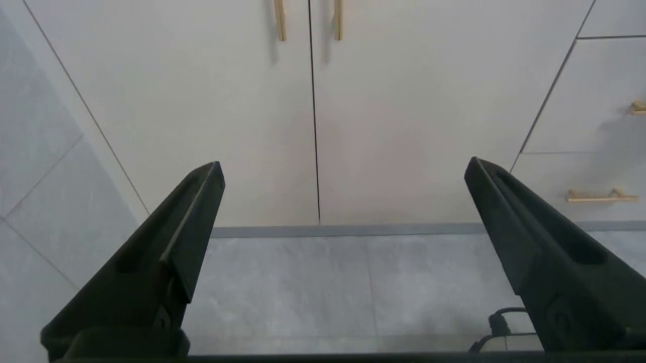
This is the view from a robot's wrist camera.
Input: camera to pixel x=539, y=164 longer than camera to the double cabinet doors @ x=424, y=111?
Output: Yep
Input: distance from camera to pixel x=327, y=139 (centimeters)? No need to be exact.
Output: Approximately 63 centimetres
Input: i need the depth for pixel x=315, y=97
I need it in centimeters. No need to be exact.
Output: Approximately 56 centimetres
